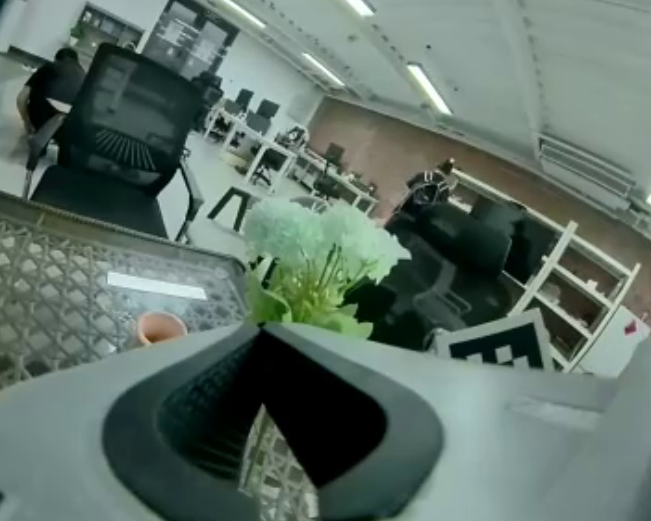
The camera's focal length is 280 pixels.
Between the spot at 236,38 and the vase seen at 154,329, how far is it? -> 5.0 m.
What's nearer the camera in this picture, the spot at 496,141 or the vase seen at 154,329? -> The vase seen at 154,329.
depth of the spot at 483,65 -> 2.6 m.
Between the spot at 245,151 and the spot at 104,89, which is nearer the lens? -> The spot at 104,89.
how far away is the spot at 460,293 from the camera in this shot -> 0.9 m.
